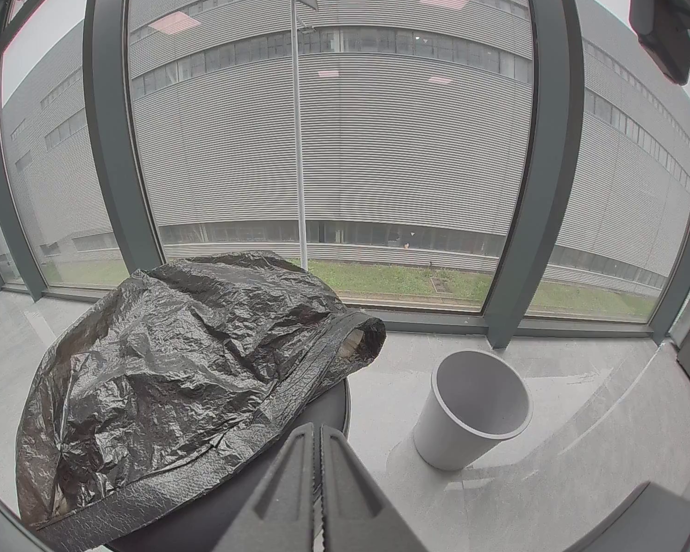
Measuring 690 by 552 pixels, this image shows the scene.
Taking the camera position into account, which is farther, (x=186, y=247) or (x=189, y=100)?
(x=186, y=247)

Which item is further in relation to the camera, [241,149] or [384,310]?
[384,310]

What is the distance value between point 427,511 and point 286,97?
3.724ft

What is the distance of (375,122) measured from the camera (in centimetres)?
65.5

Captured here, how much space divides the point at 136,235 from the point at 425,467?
122.8 cm

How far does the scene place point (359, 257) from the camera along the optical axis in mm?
861

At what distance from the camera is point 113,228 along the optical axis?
2.156ft

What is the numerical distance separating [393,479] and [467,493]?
19.2 centimetres

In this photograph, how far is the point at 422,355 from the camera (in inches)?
31.91

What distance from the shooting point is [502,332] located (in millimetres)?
802

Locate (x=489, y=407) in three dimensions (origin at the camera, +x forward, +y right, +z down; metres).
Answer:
(0.496, 0.365, 0.309)

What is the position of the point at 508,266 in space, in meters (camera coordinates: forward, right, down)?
(0.788, 0.587, -0.045)

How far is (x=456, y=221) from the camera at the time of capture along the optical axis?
77.9 cm

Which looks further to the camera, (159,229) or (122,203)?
(159,229)

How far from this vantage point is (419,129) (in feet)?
2.16

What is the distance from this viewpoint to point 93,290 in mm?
969

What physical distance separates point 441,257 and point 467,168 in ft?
1.03

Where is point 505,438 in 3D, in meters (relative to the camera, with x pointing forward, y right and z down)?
(0.331, 0.297, 0.276)

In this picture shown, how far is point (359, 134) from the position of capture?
672 mm

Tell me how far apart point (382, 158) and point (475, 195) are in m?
0.32

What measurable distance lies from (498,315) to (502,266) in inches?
7.19
